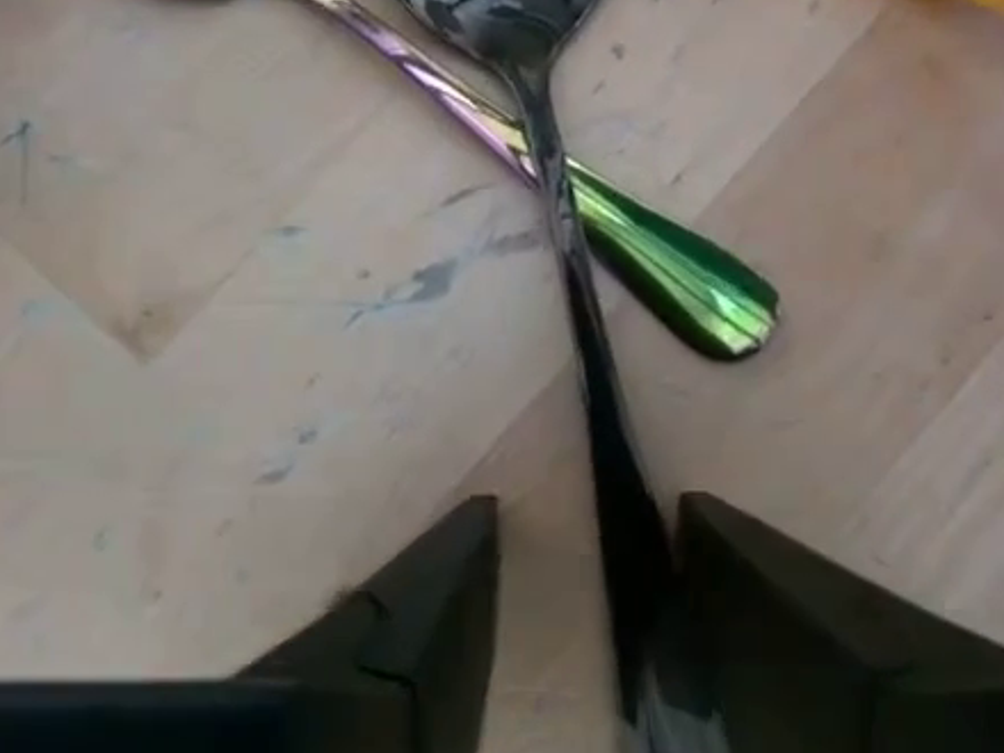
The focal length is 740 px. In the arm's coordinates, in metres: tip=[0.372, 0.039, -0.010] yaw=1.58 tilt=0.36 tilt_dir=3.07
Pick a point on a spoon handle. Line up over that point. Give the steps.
Spoon handle: pixel (589, 361)
Spot straight below the gripper: (580, 517)
Error right in the image ≈ 0.001 m
Error up in the image ≈ 0.023 m
Image right, in the arm's axes = (cos(yaw), sin(yaw)) = (cos(1.58), sin(1.58)) = (-0.009, 1.000)
Image up, in the arm's axes = (-sin(yaw), cos(yaw)) = (-1.000, -0.009)
Move = error right × image right + error up × image up = 0.001 × (-0.009, 1.000) + 0.023 × (-1.000, -0.009) = (-0.023, 0.001) m
Target = tip + move = (0.372, 0.039) + (-0.023, 0.001) = (0.349, 0.040) m
Distance to move = √((-0.023)² + 0.001²) = 0.023 m
Lined up before the move (within 0.02 m)? 0.023 ≥ 0.02, so no
